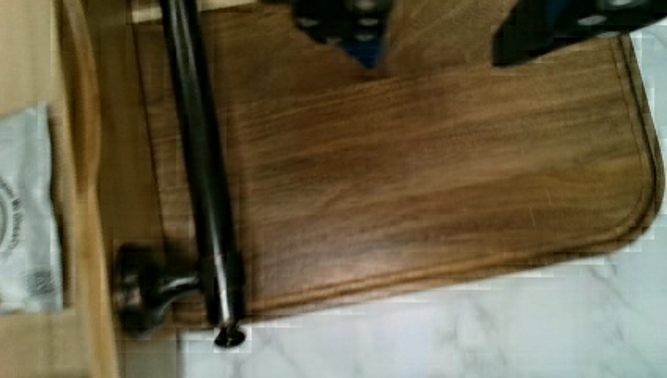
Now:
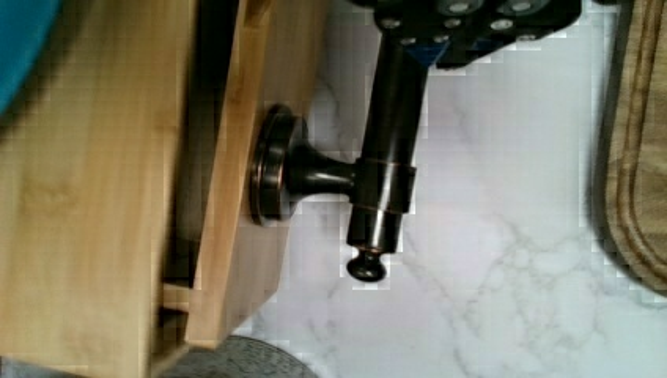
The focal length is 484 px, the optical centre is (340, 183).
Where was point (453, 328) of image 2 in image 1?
out of view
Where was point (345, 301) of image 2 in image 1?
out of view
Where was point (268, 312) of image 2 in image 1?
out of view
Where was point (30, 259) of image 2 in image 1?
out of view
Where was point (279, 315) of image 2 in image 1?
out of view
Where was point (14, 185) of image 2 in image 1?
out of view
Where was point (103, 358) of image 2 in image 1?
out of view
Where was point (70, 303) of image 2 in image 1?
out of view
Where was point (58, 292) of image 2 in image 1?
out of view
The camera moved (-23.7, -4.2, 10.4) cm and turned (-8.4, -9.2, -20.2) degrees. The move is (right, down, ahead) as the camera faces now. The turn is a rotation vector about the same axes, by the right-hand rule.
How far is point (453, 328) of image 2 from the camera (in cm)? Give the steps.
Same point in image 1: out of view, so can't triangulate
Depth by eye: about 27.9 cm
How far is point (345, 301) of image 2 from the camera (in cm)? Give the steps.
Same point in image 1: out of view, so can't triangulate
Depth by eye: about 28.6 cm
